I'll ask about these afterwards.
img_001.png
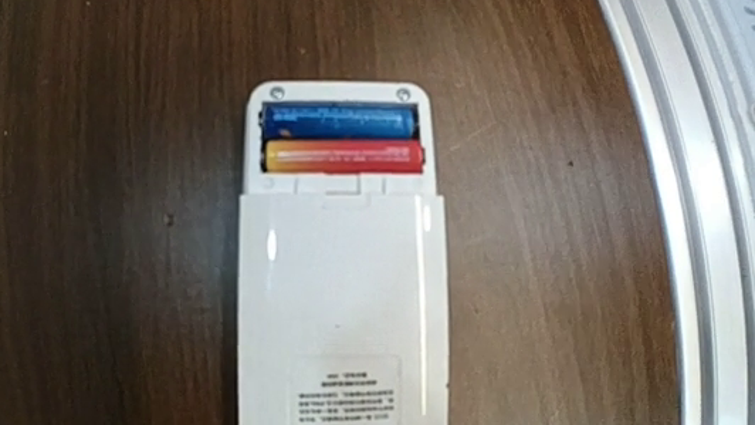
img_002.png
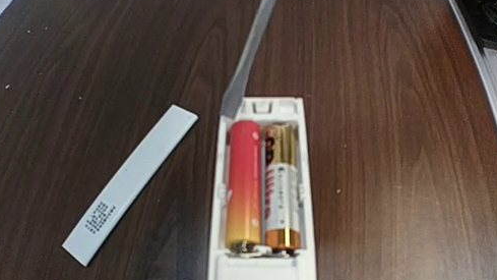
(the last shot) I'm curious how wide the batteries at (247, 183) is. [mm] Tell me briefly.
The real-world width of the batteries at (247, 183) is close to 10 mm.
